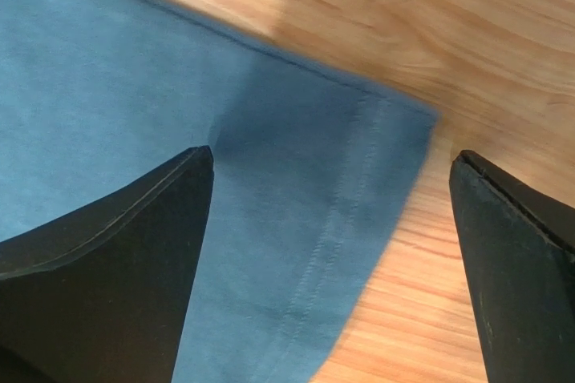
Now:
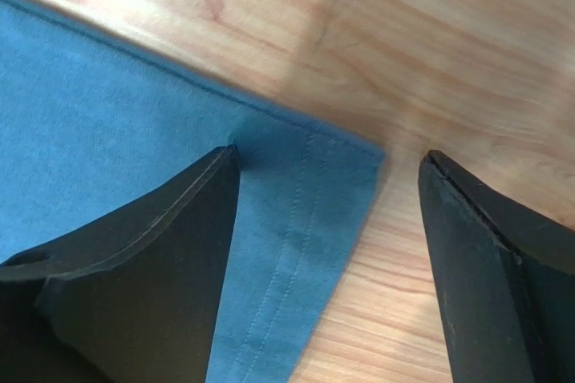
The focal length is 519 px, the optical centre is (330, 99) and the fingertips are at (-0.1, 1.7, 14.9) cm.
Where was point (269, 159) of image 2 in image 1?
[317, 123]
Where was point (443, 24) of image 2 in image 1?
out of view
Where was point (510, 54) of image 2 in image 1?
[570, 6]
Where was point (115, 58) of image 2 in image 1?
[159, 19]
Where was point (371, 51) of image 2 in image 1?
[426, 6]
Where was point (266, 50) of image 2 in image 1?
[316, 8]
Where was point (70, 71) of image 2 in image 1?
[112, 34]
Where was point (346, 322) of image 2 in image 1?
[390, 291]
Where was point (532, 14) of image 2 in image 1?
out of view
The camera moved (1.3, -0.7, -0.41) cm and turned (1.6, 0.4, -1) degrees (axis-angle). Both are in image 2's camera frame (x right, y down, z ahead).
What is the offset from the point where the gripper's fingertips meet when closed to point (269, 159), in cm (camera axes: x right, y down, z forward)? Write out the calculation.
Match in image 1: (317, 123)
Lens distortion: small
Corrected for the turn = (317, 123) rotated by (-1.6, -0.4, 1) degrees = (313, 137)
Disparity in x = 313 - 269 = 44 px
Pixels from centre = 313 - 330 = -17 px
Depth = (focal length * move right - pixels from centre * move ahead) / disparity = (519 * 1.3 - (-17) * (-0.41)) / 44 = (674.7 - 6.97) / 44 = 667.73 / 44 = 15.2 cm
Right of the camera = (x - centre x) * depth / focal length = (269 - 330) * 15.2 / 519 = -1.8 cm
Down from the camera = (y - centre y) * depth / focal length = (159 - 99) * 15.2 / 519 = 1.8 cm
From the fingertips = (right, down, depth) - fingertips = (-1.8, 1.8, 15.2) - (-0.1, 1.7, 14.9) = (-1.7, 0.1, 0.3) cm
Between the fingers? yes
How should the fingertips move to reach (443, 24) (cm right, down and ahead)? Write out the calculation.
Match in image 1: out of view, so can't triangulate
Depth by eye ~ 13.3 cm
Right of the camera = (x - centre x) * depth / focal length = (443 - 330) * 13.3 / 519 = 2.9 cm
Down from the camera = (y - centre y) * depth / focal length = (24 - 99) * 13.3 / 519 = -1.9 cm
From the fingertips = (right, down, depth) - fingertips = (2.9, -1.9, 13.3) - (-0.1, 1.7, 14.9) = (3.0, -3.6, -1.6) cm
Between the fingers? no
